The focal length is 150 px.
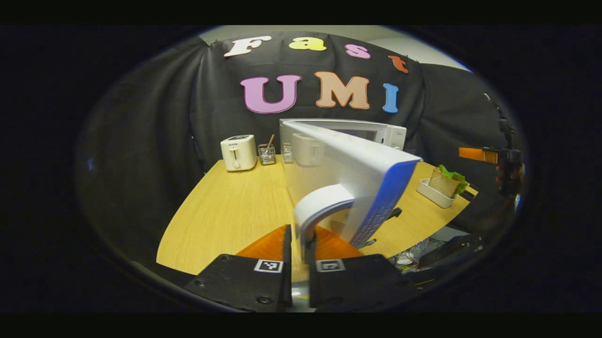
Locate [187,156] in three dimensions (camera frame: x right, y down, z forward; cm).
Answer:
(-60.7, -9.9, 62.9)

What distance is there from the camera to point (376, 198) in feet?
0.28

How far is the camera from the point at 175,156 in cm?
54.4

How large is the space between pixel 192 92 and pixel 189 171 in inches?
19.64

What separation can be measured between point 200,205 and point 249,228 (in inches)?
7.10

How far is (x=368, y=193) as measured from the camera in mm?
90

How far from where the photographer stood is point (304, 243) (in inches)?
4.29

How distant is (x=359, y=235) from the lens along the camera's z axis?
0.11 m

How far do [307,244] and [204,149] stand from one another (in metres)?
0.84

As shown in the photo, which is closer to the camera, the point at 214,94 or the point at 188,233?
the point at 188,233

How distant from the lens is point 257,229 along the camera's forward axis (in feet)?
0.89

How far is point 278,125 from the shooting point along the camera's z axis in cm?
73.4

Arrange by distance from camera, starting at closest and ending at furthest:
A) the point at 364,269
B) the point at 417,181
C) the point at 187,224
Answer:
the point at 364,269 < the point at 187,224 < the point at 417,181

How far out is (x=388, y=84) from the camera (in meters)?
0.67

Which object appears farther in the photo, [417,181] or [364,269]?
[417,181]

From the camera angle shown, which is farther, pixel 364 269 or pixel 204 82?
pixel 204 82

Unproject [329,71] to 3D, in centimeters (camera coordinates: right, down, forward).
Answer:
(15.4, -61.5, 61.5)

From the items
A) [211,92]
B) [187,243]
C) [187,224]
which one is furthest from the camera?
[211,92]

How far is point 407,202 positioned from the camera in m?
0.33

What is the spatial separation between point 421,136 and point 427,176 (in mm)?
502

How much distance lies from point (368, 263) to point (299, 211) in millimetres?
66

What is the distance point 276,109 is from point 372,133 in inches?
19.36

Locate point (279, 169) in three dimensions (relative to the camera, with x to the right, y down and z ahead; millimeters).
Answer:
(-85, -14, 576)
